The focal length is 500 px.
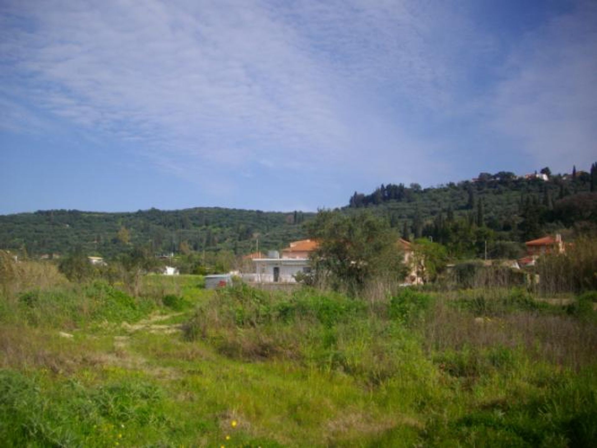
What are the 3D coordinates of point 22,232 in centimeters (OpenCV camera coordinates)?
(-2633, 83, 4769)

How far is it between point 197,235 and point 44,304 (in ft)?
218

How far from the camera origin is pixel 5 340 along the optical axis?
8461 mm

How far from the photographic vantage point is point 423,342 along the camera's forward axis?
27.2 feet

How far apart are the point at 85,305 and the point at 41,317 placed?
49.4 inches

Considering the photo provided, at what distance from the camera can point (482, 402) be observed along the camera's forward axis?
5.68 metres

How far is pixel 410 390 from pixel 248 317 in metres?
5.45

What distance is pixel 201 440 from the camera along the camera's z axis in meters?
4.98

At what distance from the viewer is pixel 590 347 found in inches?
291

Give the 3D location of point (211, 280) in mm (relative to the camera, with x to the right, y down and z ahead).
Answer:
(-4933, 3212, 28375)

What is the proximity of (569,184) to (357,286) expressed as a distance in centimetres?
6287

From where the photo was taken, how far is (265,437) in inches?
200

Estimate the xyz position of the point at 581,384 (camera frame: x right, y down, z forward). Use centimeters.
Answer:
(292, 165, 515)

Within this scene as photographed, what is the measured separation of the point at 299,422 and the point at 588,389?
302 cm

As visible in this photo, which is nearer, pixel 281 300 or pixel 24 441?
pixel 24 441

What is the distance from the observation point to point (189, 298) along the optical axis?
19406 mm

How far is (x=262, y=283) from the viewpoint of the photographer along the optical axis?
15117 mm

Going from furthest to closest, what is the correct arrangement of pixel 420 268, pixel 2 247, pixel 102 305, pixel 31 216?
1. pixel 31 216
2. pixel 420 268
3. pixel 2 247
4. pixel 102 305

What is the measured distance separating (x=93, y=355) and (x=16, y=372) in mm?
2349

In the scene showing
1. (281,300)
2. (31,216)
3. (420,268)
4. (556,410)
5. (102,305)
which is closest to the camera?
(556,410)

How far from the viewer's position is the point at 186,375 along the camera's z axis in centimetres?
769

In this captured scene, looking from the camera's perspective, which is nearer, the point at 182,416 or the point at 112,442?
the point at 112,442

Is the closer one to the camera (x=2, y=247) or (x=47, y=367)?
(x=47, y=367)
